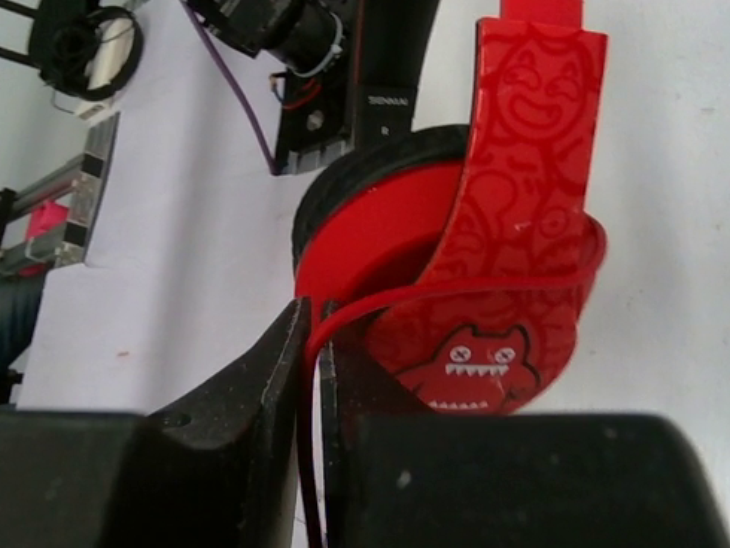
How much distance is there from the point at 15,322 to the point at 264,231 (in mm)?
849

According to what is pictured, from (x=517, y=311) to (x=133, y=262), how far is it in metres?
0.648

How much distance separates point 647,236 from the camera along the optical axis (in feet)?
1.046

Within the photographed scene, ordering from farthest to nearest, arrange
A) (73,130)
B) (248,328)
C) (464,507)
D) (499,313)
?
(73,130) > (248,328) > (499,313) > (464,507)

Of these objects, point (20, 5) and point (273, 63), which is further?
point (20, 5)

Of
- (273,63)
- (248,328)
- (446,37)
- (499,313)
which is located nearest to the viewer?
(499,313)

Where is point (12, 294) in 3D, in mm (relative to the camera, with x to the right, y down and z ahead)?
(-690, 40, 1110)

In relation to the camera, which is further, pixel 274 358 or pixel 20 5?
pixel 20 5

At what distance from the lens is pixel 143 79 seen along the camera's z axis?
2.760 ft

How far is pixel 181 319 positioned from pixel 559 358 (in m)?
0.508

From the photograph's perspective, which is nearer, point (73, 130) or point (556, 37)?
point (556, 37)

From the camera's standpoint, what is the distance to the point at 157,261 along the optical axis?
0.660 metres

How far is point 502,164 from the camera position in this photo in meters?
0.118

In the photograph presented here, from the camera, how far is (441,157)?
14.0 centimetres

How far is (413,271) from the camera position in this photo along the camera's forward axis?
0.137 metres

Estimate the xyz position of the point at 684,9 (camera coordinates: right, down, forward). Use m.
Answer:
(0.186, -0.154, 0.338)

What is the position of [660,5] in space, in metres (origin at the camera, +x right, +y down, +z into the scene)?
(0.178, -0.162, 0.348)

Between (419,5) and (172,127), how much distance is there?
1.866 feet

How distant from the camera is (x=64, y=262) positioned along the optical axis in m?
0.819

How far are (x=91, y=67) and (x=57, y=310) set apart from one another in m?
0.396

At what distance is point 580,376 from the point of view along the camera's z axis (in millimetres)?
322

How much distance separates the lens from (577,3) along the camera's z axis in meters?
0.116

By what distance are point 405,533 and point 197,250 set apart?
1.990 ft
